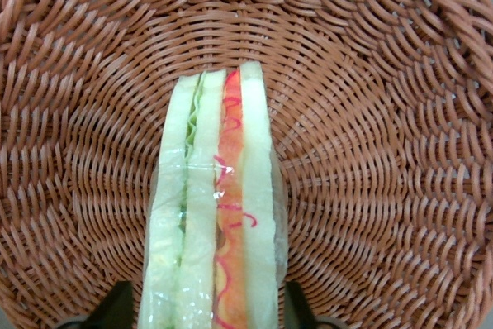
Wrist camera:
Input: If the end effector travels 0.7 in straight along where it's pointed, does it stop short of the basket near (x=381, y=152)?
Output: yes
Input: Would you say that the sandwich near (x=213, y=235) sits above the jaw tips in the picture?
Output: Yes.
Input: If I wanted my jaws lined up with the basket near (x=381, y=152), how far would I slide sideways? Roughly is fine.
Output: For the basket near (x=381, y=152): 10 cm right.
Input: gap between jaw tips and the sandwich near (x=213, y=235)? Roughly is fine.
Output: About 5 cm.
